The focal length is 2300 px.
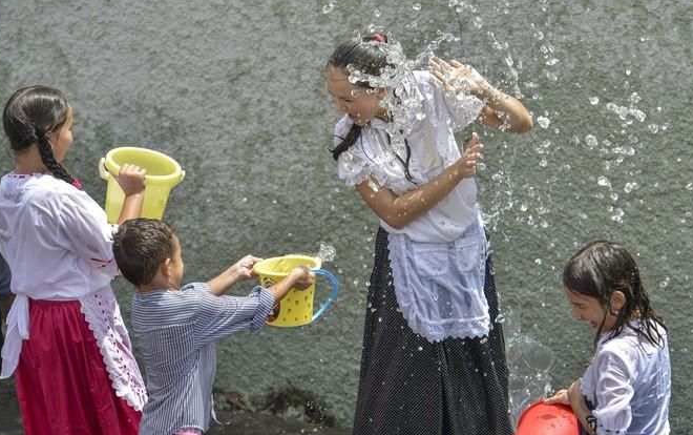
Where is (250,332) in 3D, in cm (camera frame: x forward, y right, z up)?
(972, -41, -49)

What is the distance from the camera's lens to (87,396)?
7.54 metres

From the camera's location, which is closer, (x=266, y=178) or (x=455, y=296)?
(x=455, y=296)

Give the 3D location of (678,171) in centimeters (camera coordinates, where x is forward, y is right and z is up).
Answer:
(831, 120, 17)

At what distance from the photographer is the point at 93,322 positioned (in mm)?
7481

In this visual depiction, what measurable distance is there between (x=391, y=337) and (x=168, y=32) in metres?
2.61

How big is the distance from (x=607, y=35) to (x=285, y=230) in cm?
178

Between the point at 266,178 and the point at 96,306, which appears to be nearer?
the point at 96,306

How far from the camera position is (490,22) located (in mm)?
8570

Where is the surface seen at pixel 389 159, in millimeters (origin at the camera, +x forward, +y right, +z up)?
(7152, 132, 181)

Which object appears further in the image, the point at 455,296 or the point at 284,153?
the point at 284,153

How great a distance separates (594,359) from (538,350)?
7.98 ft

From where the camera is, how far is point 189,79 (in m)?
9.55

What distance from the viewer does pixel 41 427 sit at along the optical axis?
7629 mm

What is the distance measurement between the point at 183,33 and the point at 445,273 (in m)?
2.68

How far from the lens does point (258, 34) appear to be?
931cm

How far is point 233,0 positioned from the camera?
30.7ft

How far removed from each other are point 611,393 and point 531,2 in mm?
2628

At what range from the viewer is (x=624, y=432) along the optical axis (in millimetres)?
6164

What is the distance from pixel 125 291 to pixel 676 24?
303 centimetres

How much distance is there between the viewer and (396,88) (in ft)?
23.3
